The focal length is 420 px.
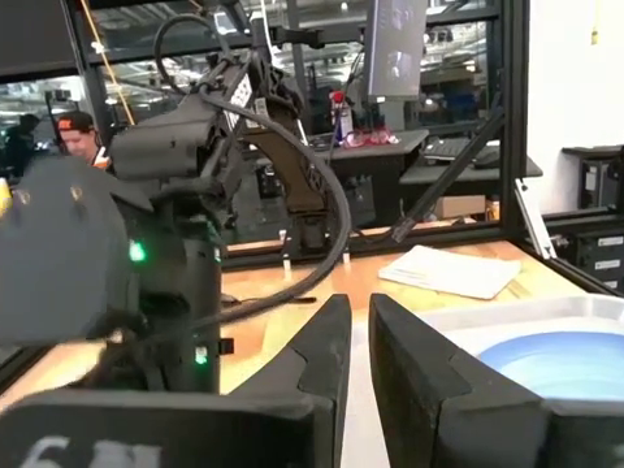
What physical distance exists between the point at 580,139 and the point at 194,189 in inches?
130.39

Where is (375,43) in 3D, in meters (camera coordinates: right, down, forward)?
(0.171, -0.517, 1.138)

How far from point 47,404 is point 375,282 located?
2.177 feet

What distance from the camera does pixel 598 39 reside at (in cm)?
268.9

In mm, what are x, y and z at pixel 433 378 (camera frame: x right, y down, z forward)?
(18, 22, 62)

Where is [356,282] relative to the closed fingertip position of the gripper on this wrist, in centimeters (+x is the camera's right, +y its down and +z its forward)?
(6.2, 6.0, 58.5)

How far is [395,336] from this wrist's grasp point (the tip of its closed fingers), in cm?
3.2

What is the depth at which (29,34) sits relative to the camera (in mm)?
3211

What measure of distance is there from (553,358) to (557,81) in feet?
9.778

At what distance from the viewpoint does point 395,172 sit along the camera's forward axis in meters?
1.238

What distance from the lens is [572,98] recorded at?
2.804 metres

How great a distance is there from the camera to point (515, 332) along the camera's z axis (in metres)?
0.486

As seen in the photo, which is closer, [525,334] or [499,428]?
[499,428]

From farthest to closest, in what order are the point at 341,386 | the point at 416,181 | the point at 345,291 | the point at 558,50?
the point at 558,50 > the point at 416,181 > the point at 345,291 > the point at 341,386

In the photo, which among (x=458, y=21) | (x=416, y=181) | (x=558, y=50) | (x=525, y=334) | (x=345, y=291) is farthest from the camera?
(x=458, y=21)

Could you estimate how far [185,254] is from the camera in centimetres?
23.0

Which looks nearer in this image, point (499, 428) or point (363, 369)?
point (499, 428)

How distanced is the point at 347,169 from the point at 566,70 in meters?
2.373

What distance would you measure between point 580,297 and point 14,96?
13.981 feet

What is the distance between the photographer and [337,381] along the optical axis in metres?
0.062

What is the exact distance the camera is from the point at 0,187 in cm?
223.8

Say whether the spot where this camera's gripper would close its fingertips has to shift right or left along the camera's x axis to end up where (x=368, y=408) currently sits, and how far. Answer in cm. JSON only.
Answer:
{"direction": "right", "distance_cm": 4.2}

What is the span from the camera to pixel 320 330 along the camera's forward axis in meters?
0.080

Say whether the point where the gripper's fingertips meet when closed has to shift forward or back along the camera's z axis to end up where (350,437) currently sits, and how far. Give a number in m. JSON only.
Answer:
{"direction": "forward", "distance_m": 0.255}

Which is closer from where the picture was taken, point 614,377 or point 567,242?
point 614,377

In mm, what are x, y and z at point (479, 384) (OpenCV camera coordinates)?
(24, 22, 60)

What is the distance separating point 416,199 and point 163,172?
1045 mm
